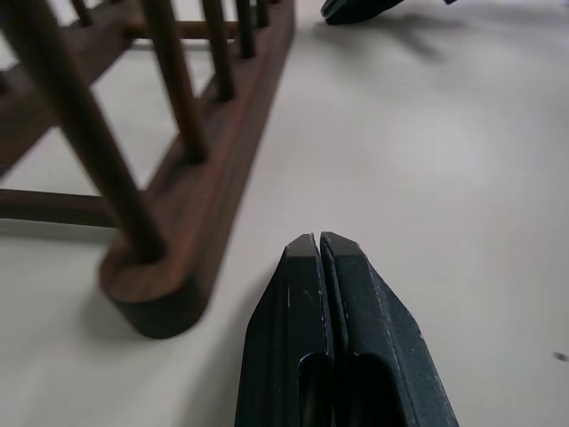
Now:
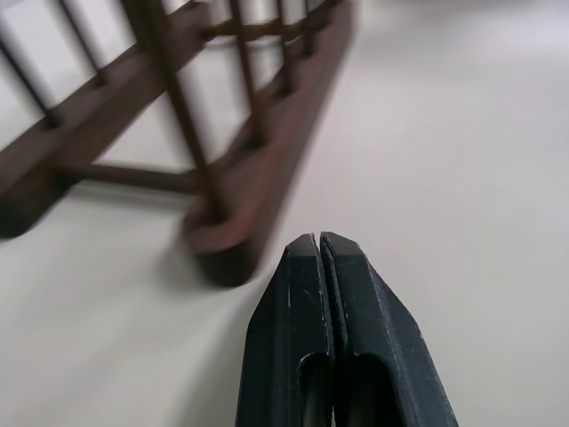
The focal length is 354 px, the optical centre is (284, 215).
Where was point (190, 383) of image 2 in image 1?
out of view
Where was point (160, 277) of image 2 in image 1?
[84, 331]
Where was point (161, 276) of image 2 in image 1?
[86, 329]
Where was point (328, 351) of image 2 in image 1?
on the gripper
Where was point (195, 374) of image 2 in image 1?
out of view
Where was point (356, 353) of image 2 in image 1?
on the gripper
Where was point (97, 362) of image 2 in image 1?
out of view
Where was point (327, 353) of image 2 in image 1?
on the gripper
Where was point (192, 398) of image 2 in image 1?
out of view
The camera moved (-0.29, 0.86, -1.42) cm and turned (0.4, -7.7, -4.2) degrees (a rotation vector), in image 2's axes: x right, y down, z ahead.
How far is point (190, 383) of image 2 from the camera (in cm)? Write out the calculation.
Match in image 1: out of view, so can't triangulate
Depth ≈ 9.4 cm
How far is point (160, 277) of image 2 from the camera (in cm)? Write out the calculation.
Match in image 1: (84, 331)
Lens distortion: small
With the camera's turn undone = (84, 331) rotated by (-0.4, 7.7, 4.2) degrees = (135, 314)
Parallax in y = 314 − 277 = 37 px
Pixels from centre = 314 − 215 = 99 px
Depth = (focal length × move down − pixels from centre × move ahead) / parallax = (354 × 0.86 − 99 × (-1.42)) / 37 = (304.44 − (-140.58)) / 37 = 445.02 / 37 = 12.0 cm
